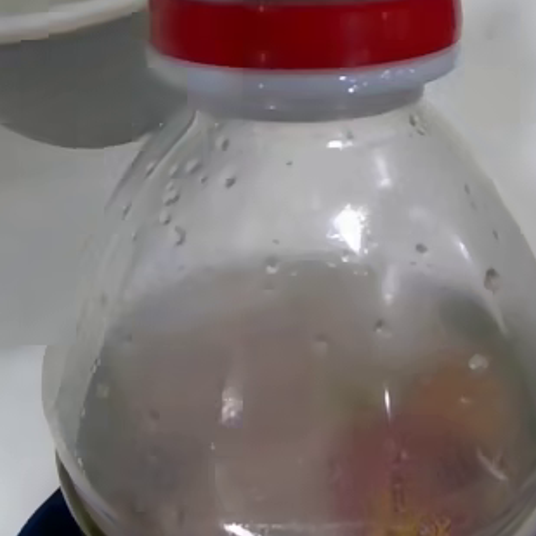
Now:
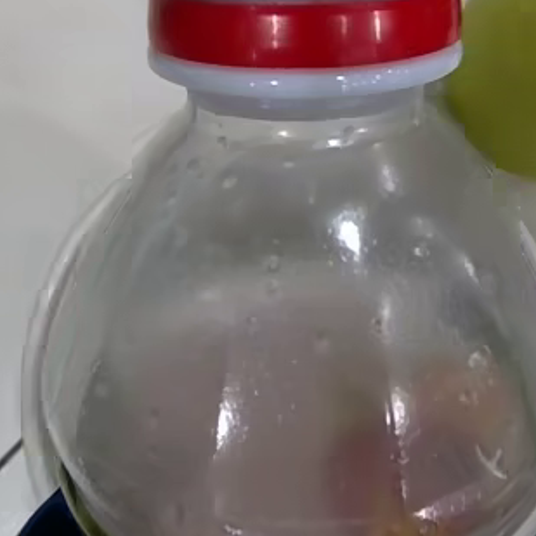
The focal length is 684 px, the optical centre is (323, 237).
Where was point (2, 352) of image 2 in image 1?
out of view
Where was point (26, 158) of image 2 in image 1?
out of view
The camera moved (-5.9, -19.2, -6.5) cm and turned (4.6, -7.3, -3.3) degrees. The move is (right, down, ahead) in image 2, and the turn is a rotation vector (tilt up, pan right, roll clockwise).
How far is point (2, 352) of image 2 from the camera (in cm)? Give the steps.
In image 1: out of view, so can't triangulate
Depth by eye ≈ 43.3 cm
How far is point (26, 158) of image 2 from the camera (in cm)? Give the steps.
In image 1: out of view, so can't triangulate
Depth by eye ≈ 46.1 cm
